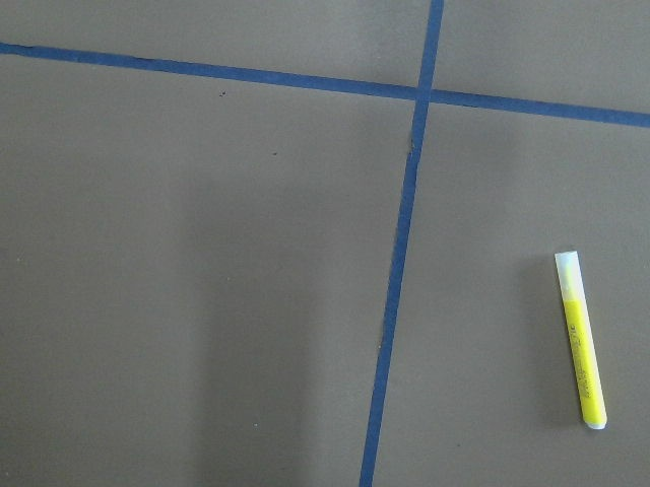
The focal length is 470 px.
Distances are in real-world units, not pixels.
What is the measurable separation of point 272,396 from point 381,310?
111mm

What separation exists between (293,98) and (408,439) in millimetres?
285

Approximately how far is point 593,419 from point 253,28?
401 millimetres

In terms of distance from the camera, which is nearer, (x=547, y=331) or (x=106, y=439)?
(x=547, y=331)

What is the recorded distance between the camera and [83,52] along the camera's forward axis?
0.390m

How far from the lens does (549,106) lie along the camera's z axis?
35.9 centimetres

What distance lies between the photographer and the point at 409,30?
367 mm

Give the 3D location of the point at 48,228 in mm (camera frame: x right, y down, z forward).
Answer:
(-232, -11, 391)

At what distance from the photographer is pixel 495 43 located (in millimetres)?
363

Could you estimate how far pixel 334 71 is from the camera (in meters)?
0.372

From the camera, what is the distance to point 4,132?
0.395m

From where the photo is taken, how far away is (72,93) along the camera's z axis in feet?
1.280

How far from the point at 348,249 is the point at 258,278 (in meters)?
0.076

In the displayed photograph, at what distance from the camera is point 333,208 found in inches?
14.67

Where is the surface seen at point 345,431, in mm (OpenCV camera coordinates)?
(16, 151, 372)

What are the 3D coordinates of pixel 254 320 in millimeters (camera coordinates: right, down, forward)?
(-58, 63, 378)

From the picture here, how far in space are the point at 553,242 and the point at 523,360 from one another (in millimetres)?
93

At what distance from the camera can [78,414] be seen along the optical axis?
15.31 inches

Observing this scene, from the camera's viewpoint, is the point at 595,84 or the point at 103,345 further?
the point at 103,345

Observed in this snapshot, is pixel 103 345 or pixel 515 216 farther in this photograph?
pixel 103 345

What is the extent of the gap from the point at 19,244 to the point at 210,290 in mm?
168
